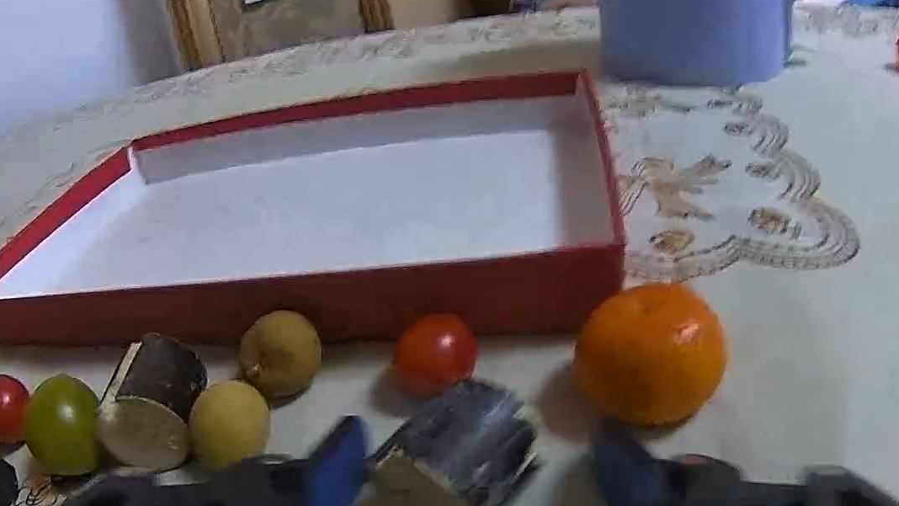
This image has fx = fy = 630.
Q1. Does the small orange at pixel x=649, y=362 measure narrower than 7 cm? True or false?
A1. True.

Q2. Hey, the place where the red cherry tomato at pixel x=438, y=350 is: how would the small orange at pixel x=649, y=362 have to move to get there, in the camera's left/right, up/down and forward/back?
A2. 5.7 cm left, 0.0 cm up, 2.8 cm forward.

